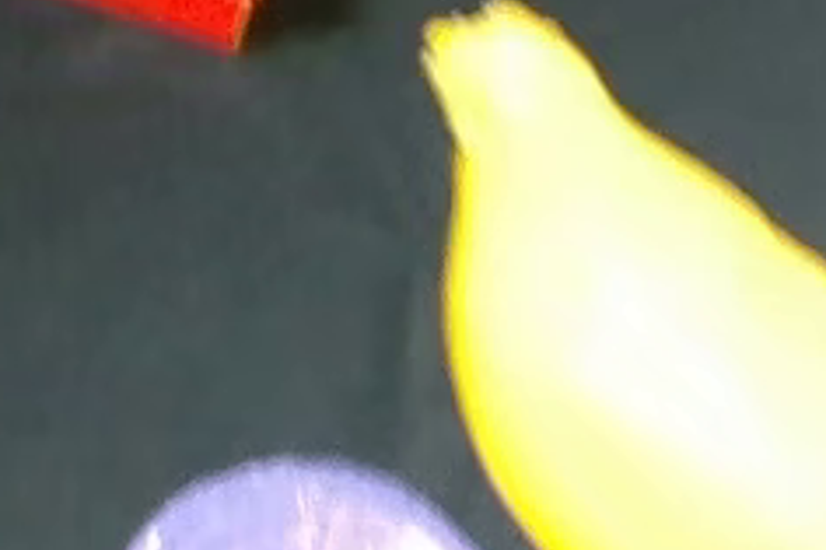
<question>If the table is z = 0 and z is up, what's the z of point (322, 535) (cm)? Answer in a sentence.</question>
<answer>Its height is 11.6 cm.</answer>
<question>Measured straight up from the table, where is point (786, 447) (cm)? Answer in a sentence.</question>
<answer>It's 25.6 cm up.</answer>
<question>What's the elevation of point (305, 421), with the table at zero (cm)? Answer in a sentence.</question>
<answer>Its height is 0.0 cm.</answer>
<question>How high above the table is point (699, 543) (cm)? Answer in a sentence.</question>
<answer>It's 25.0 cm up.</answer>
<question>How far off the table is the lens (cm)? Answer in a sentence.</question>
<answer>It's 39.4 cm up.</answer>
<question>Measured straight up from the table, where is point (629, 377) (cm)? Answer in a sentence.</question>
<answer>It's 25.4 cm up.</answer>
